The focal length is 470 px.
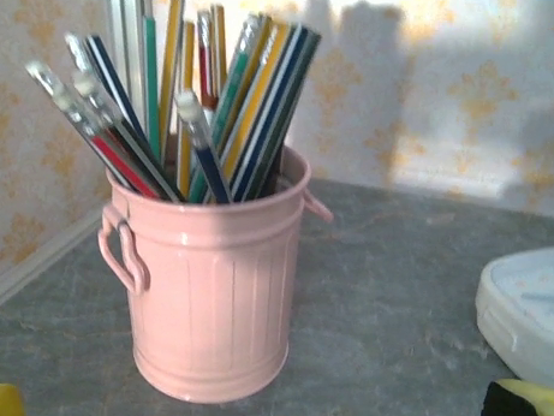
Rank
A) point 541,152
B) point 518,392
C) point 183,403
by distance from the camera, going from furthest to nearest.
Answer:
point 541,152, point 183,403, point 518,392

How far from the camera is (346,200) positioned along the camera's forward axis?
465mm

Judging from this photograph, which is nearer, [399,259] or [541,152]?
[399,259]

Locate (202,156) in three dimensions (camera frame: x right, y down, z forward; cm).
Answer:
(-2.5, -1.7, 16.0)

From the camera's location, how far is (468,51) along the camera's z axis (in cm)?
45.1

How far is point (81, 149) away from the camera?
47.3 centimetres

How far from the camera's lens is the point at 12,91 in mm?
375

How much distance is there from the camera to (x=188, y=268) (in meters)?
0.199

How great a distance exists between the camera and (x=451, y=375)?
0.268 meters

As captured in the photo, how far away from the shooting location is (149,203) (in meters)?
0.187

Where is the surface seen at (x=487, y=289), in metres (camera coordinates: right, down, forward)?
(0.125, 0.049, 0.287)

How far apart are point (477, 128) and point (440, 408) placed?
0.311 meters

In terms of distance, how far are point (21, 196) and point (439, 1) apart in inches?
16.16

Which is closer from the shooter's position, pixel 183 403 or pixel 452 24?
pixel 183 403

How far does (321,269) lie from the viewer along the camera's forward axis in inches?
13.89

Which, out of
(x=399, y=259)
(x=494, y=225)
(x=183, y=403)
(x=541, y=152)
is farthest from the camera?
(x=541, y=152)

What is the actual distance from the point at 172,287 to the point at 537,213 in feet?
1.367

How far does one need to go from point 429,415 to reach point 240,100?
0.615ft

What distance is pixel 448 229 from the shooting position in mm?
424

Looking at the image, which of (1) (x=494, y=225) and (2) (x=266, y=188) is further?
(1) (x=494, y=225)

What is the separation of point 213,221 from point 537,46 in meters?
0.383

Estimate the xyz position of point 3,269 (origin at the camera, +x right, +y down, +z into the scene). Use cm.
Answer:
(-23.8, 5.4, 39.1)

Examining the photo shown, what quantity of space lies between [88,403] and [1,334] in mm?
82
